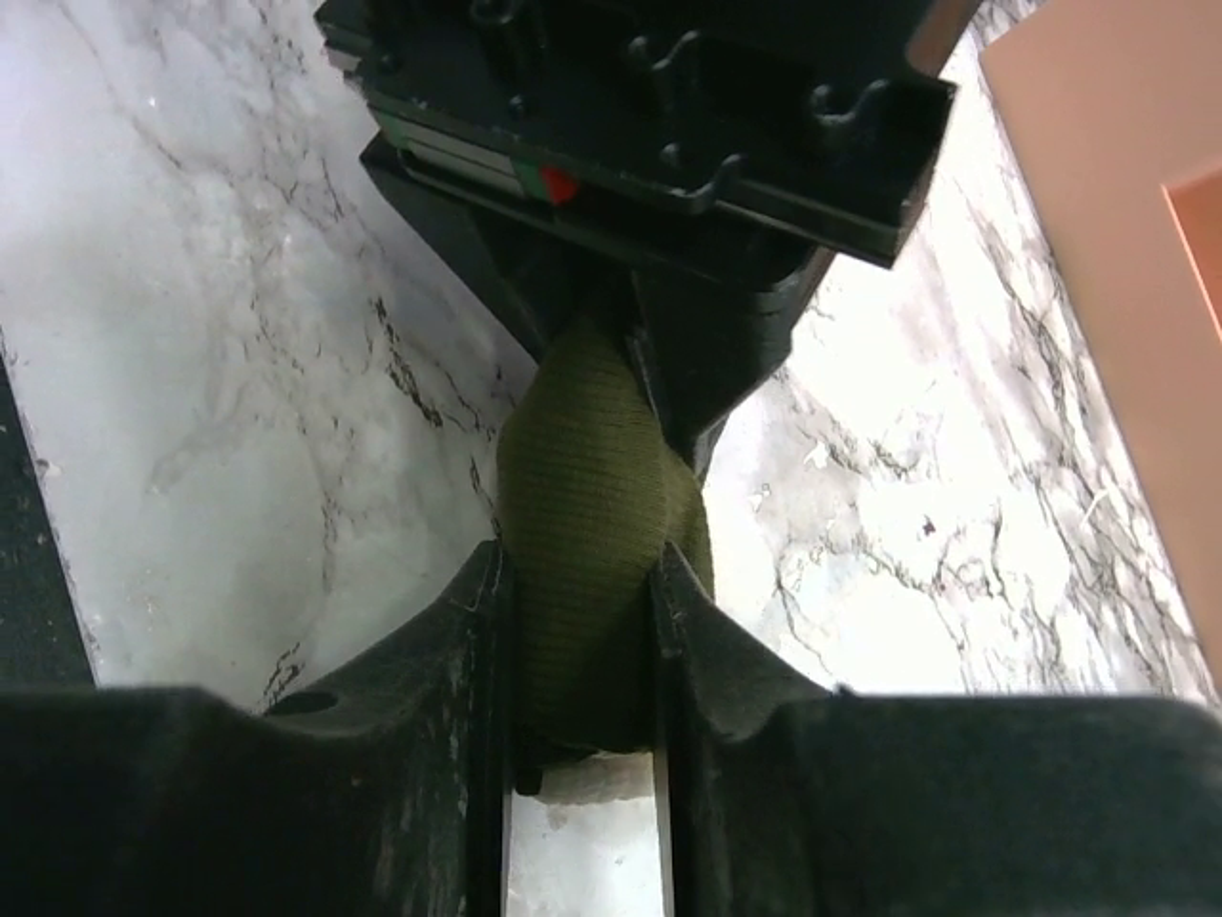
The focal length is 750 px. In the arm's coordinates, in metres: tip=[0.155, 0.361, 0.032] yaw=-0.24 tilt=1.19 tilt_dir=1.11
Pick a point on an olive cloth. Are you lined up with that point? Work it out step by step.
Olive cloth: pixel (596, 491)
Where the gripper would land if lowered straight down: (587, 562)
Offset right in the picture ≈ -0.009 m
Offset up in the picture ≈ 0.009 m
Picture right, in the arm's axes = (cos(yaw), sin(yaw)) = (cos(-0.24), sin(-0.24)) = (0.971, -0.238)
Picture up, in the arm's axes = (-sin(yaw), cos(yaw)) = (0.238, 0.971)
Move = offset right * picture right + offset up * picture up = -0.009 * (0.971, -0.238) + 0.009 * (0.238, 0.971) = (-0.007, 0.011) m
New position = tip + move = (0.155, 0.361) + (-0.007, 0.011) = (0.148, 0.372) m
Distance to move = sqrt((-0.007)^2 + 0.011^2) = 0.013 m
Lined up (within 0.02 m)? 0.013 < 0.02, so yes
